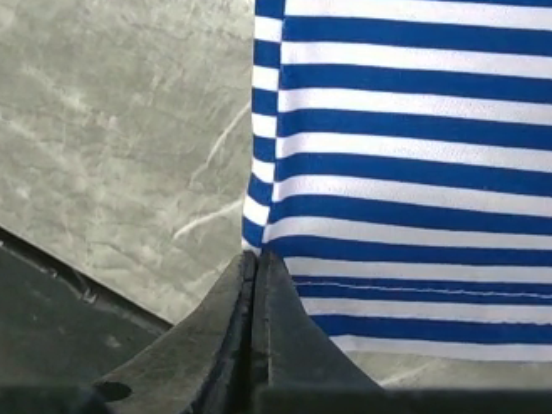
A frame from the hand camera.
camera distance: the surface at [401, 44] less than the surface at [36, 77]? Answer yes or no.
yes
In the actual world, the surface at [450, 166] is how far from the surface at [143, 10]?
0.084 meters
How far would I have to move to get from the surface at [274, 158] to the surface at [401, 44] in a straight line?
0.041 meters
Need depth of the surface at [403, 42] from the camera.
0.145 meters
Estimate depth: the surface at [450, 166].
0.153 meters
